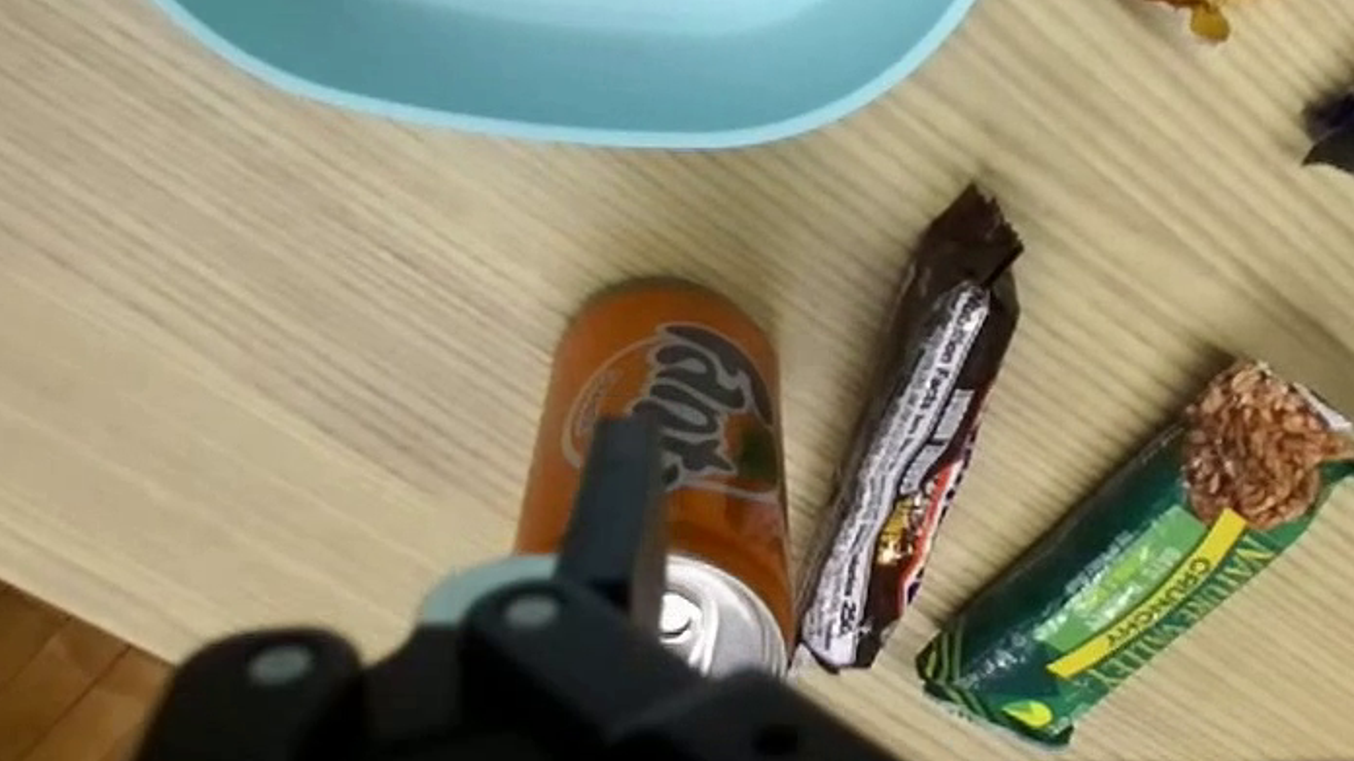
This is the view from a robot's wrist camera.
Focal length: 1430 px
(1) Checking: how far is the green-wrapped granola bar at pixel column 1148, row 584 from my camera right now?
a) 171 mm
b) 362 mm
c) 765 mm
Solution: b
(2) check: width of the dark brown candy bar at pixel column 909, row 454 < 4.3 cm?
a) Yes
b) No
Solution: a
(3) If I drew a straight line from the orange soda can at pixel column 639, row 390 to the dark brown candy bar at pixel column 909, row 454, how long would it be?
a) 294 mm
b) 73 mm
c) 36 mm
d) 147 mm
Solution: b
